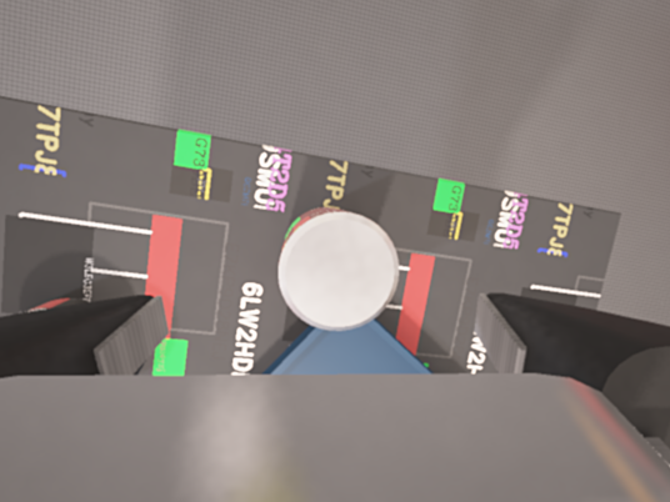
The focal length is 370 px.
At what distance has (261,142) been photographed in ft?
3.865

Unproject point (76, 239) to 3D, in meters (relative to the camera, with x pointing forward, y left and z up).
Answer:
(0.309, 0.207, 0.010)

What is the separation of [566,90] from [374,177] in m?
1.303

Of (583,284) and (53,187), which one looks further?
(583,284)

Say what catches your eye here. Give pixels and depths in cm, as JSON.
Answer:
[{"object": "can", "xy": [338, 269], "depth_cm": 22.2}]

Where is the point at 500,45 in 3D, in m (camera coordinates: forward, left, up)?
(1.208, -0.551, 0.683)

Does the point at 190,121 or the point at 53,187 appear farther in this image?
the point at 190,121

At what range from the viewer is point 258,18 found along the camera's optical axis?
3.695ft

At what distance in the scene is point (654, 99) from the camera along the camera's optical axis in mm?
1289

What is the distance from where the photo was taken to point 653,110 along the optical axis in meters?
1.295

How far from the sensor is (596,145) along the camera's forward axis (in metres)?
1.292

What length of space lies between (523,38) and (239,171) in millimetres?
1313

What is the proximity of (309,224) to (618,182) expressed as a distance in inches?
61.06

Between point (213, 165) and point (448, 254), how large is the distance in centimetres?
22.1

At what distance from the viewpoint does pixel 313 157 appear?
318 millimetres

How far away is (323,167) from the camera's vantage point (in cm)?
32.0

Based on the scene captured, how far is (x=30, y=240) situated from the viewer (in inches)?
12.04
